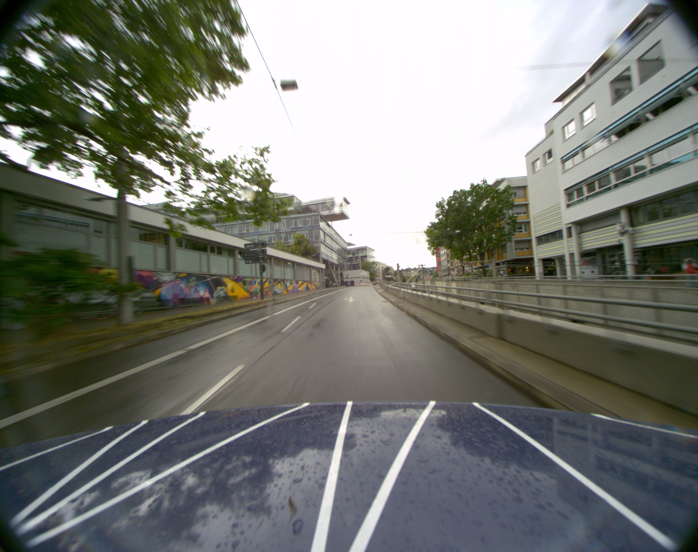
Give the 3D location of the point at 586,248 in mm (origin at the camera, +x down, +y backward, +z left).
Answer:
(-2963, -24211, -23334)

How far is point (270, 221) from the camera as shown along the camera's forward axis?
10185 mm

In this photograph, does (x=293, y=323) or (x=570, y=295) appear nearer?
(x=293, y=323)

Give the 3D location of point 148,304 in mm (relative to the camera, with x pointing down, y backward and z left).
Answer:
(1457, -13599, 11205)

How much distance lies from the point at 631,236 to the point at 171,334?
31.6 meters

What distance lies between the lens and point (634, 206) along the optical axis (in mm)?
19717

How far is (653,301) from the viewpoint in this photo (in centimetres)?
924

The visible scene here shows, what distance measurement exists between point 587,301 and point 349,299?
13.7m

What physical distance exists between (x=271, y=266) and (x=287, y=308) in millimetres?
14198

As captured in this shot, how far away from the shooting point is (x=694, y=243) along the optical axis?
1683cm

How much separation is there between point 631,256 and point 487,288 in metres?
11.3

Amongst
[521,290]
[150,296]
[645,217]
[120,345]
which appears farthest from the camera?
[645,217]

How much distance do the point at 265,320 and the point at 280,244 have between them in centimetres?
4529

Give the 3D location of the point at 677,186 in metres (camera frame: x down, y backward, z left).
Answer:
(-6.04, -16.06, -21.46)

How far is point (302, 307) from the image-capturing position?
14.8m

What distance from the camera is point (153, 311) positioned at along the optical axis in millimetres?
13877

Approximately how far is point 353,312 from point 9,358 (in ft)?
32.8

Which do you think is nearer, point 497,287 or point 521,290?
point 521,290

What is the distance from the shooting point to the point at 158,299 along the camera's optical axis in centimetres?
1420

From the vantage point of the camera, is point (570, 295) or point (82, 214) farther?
point (570, 295)

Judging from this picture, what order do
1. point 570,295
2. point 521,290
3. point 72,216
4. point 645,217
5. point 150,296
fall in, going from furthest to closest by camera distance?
point 645,217 > point 521,290 > point 150,296 > point 570,295 > point 72,216

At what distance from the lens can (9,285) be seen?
530cm

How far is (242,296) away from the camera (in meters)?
21.8
